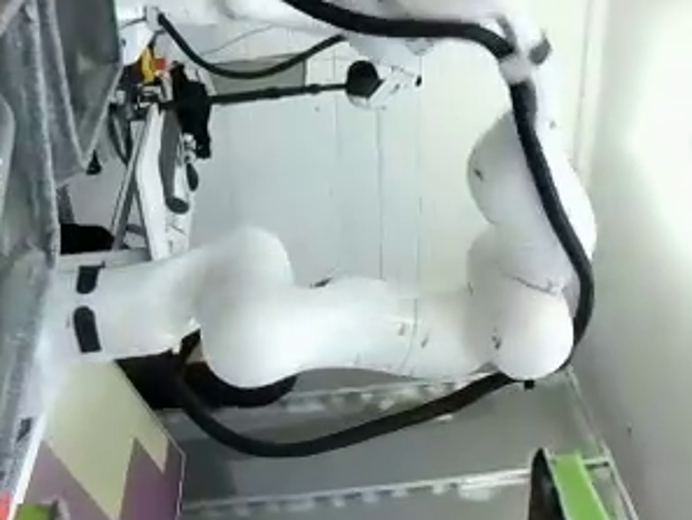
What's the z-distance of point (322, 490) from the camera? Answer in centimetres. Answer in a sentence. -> Point (322, 490) lies at roughly 362.7 centimetres from the camera.
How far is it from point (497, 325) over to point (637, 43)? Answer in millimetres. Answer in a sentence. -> The segment joining point (497, 325) and point (637, 43) has a length of 2486 millimetres.
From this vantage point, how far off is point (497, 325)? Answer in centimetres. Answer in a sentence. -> In this image, the depth of point (497, 325) is roughly 90.0 centimetres.
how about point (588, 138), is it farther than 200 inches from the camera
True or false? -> false
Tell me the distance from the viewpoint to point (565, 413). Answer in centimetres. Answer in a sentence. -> The camera is separated from point (565, 413) by 377.0 centimetres.
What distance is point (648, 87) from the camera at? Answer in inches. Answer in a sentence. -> In camera coordinates, point (648, 87) has a depth of 117.2 inches.
